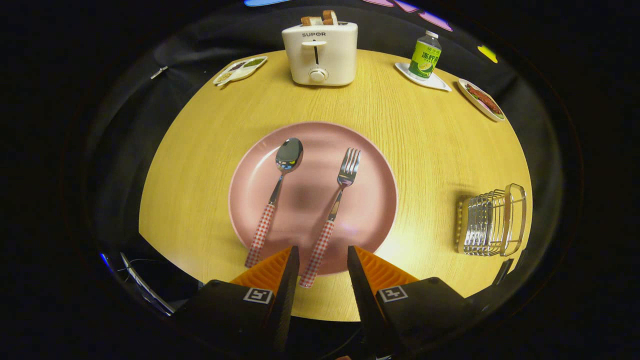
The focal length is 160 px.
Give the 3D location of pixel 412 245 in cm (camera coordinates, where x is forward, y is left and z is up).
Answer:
(18.1, -11.5, -8.8)

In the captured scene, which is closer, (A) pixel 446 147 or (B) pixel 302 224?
(B) pixel 302 224

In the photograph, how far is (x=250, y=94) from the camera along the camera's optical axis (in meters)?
0.293

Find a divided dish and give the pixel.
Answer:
(240, 70)

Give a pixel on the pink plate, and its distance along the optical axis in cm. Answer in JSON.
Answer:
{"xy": [372, 200], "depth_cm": 19.1}

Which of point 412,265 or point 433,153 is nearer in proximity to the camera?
point 412,265

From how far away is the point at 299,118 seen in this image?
0.254 metres

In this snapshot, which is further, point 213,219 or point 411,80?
point 411,80

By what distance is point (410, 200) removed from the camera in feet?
0.652

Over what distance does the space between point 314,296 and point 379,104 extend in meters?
0.366

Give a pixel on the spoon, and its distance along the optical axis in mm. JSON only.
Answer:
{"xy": [275, 197], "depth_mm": 199}

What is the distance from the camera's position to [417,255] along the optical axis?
6.90 inches

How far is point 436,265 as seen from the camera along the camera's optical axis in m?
0.166

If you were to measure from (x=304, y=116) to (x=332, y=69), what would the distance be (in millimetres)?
121

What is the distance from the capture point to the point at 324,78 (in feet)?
0.787

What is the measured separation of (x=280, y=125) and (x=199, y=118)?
26.2 centimetres

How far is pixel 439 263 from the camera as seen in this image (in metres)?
0.166

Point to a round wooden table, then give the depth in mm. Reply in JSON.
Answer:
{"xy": [425, 145], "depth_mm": 222}

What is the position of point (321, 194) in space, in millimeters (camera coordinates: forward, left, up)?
(204, 4, -12)

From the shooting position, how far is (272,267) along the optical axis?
0.337 feet

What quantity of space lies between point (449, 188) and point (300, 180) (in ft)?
0.731

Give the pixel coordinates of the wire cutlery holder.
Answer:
(492, 220)

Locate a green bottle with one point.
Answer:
(425, 55)
